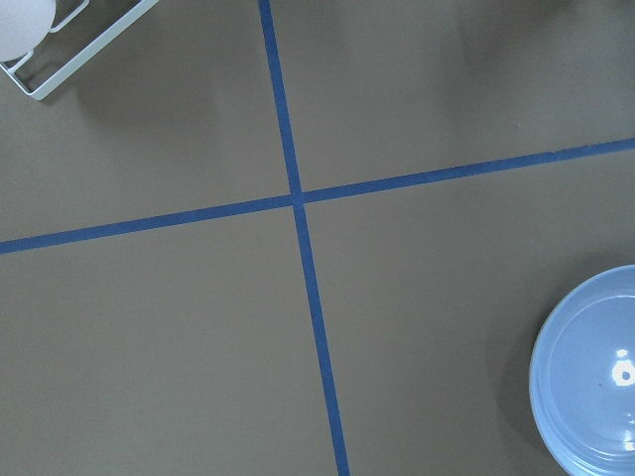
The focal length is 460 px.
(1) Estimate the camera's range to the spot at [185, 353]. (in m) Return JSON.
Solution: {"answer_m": 0.398}
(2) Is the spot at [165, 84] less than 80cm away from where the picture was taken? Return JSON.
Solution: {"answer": true}
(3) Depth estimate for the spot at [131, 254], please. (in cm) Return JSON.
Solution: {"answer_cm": 39.7}
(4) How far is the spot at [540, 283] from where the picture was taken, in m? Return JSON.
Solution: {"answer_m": 0.416}
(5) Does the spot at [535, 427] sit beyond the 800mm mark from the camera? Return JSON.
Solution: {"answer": false}
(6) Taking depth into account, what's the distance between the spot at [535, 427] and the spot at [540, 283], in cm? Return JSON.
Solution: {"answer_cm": 13.0}
